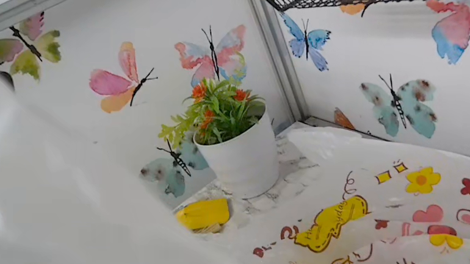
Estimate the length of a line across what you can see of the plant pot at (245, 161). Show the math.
True size ≈ 10.3 cm
Edges: (216, 174), (275, 146)
Apparent size = √((275 − 216)² + (174 − 146)²) = 65 px
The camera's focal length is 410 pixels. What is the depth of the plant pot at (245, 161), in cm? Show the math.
Depth = focal length × true size / apparent size = 410 × 10.3 / 65 = 65.0 cm
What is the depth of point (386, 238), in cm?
39.7
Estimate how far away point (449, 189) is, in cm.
44.7
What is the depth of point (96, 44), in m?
0.695
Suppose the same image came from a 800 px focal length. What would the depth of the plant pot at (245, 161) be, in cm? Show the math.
Depth = focal length × true size / apparent size = 800 × 10.3 / 65 = 126.8 cm
